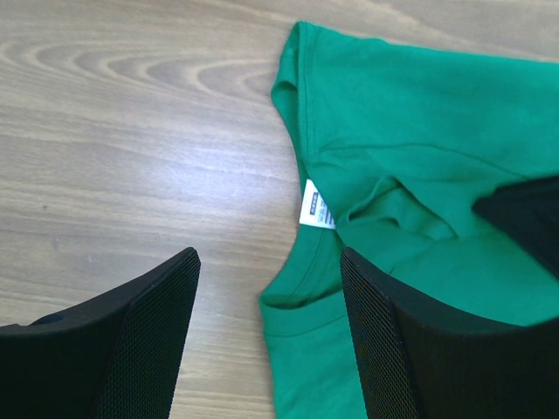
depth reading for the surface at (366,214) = 24.2 cm
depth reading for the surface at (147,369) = 9.3 cm
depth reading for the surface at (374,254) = 24.2 cm
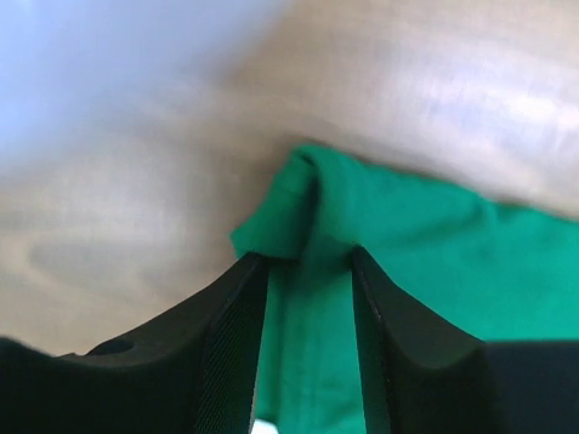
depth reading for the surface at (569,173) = 15.0 cm
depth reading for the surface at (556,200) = 15.3 cm
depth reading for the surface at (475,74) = 13.7 cm
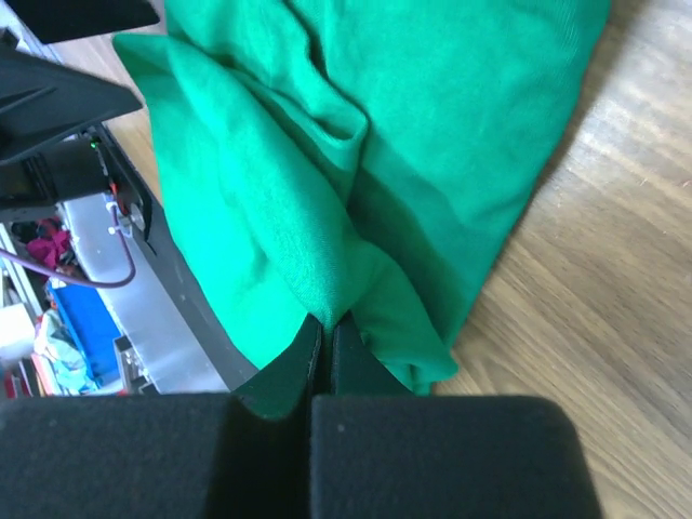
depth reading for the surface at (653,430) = 12.8 cm
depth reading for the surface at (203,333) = 43.4 cm
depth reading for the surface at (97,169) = 44.5 cm
